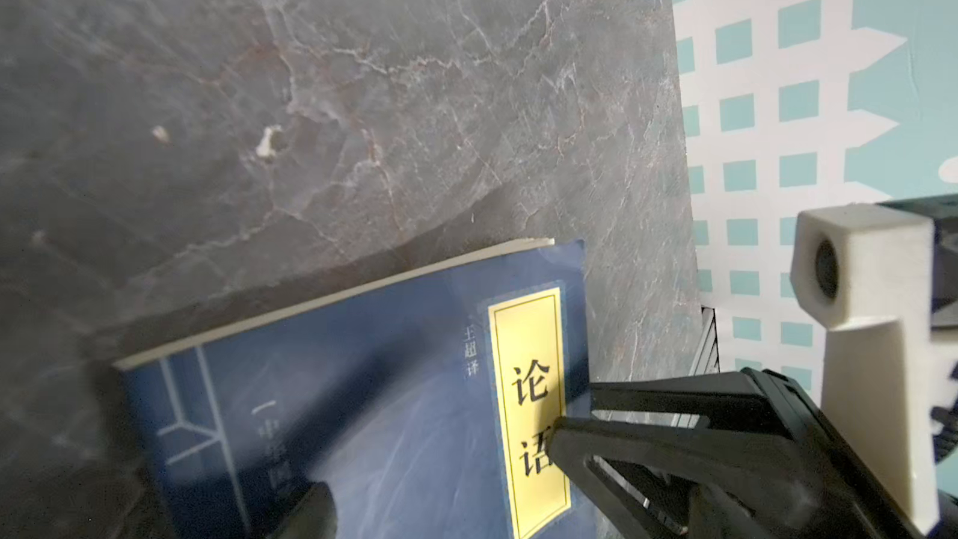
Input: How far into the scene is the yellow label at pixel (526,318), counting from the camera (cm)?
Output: 15
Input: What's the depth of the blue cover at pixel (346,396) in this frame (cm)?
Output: 10
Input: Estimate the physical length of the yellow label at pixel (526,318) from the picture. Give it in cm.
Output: 9
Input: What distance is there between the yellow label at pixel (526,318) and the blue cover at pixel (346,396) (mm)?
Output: 66
